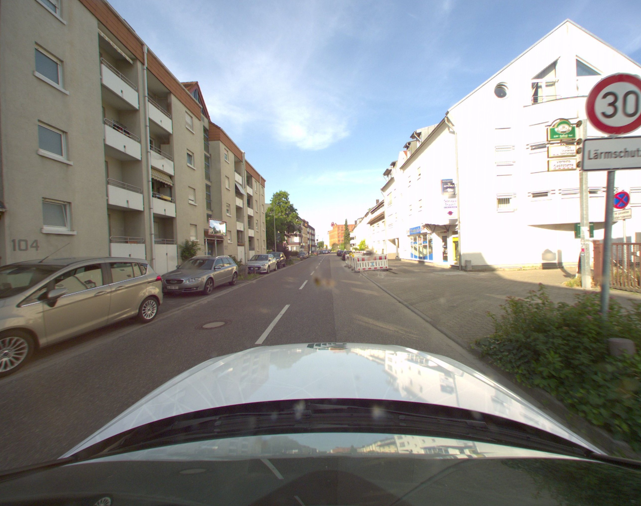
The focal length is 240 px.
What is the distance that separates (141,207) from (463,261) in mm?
18484

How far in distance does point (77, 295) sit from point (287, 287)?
7099mm

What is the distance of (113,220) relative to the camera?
13.1m

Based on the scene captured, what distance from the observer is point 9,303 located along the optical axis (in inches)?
137

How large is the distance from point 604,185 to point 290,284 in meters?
17.9

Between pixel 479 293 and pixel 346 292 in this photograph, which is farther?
pixel 346 292

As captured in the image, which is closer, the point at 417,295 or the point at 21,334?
the point at 21,334

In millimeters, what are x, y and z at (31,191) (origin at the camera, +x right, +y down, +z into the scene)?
(-9982, -2116, 8522)

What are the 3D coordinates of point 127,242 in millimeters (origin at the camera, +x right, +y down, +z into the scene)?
(-9872, -524, 12604)

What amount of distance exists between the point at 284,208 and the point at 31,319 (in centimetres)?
5883

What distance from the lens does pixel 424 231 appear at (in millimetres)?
19815

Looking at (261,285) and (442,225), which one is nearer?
(261,285)

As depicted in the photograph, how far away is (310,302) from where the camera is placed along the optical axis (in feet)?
24.3

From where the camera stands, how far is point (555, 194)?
13.3 meters

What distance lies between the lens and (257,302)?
762 cm

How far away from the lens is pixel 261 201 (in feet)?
123

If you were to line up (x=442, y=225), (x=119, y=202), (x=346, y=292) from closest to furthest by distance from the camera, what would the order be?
(x=346, y=292) → (x=119, y=202) → (x=442, y=225)

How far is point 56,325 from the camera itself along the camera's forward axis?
156 inches

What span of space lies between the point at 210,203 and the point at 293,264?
38.3 ft

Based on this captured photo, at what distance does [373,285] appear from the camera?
10.6 metres

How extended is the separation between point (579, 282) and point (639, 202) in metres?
12.2

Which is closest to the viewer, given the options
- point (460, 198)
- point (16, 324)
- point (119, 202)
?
point (16, 324)

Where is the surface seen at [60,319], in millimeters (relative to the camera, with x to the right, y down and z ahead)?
(-4199, 1055, 4001)
